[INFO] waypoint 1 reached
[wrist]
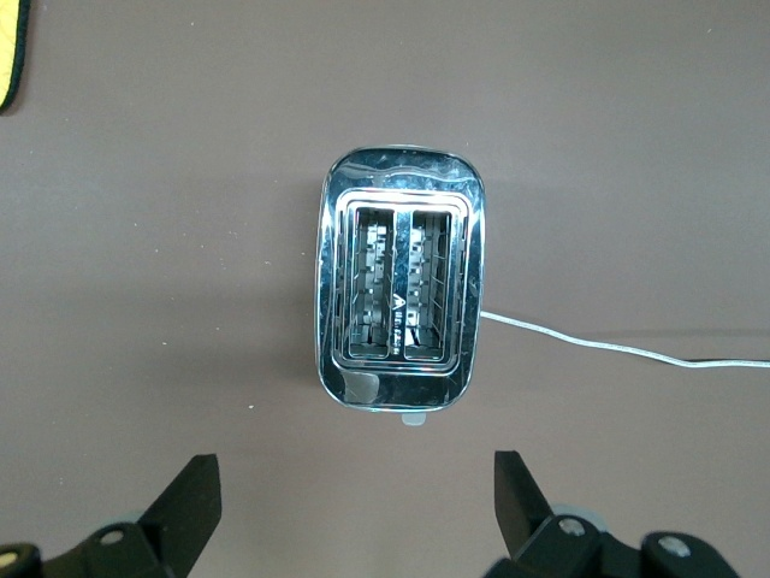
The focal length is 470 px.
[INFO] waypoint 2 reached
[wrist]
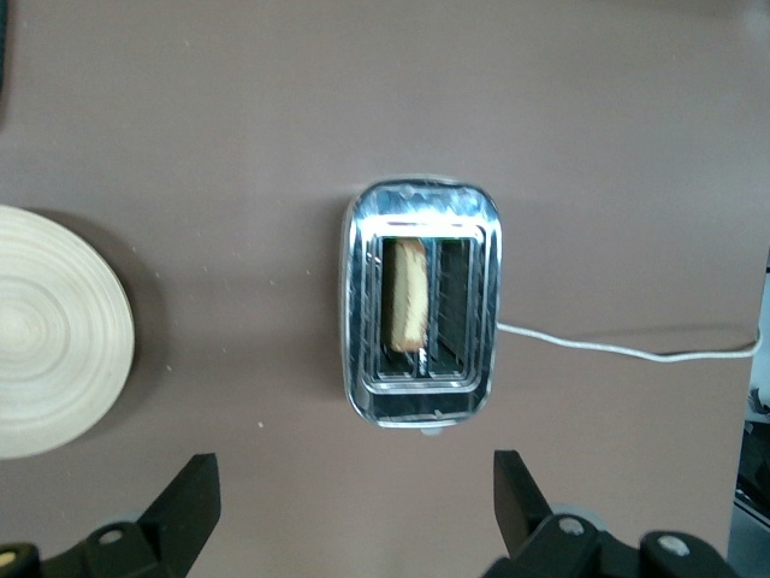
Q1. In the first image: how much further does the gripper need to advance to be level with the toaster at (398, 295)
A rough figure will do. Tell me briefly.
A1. 27 cm ahead.

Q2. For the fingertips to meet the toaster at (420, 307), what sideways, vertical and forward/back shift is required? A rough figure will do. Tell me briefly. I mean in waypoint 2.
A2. 4 cm to the right, 2 cm up and 25 cm forward, relative to the hand.

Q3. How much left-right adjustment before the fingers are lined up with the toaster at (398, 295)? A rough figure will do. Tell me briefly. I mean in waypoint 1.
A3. Approximately 2 cm to the right.

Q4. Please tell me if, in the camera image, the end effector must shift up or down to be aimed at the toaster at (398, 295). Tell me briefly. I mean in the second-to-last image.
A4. Direction: up.

